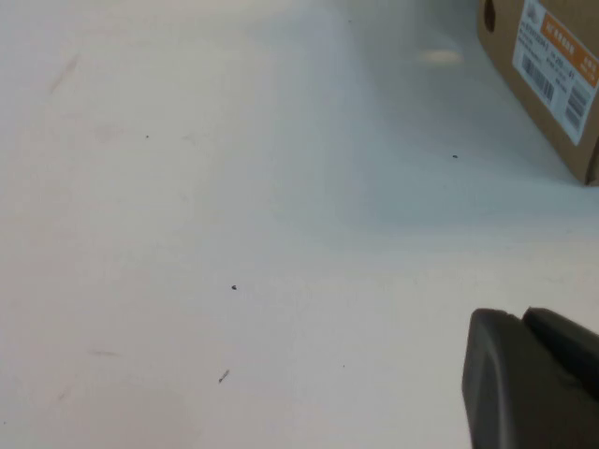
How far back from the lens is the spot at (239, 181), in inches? 13.9
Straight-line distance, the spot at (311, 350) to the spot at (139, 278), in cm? 10.0
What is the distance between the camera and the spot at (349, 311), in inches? 10.8
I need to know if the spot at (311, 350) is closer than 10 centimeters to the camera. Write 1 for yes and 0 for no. 0
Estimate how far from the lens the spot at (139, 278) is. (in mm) 295
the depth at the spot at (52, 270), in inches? 11.9
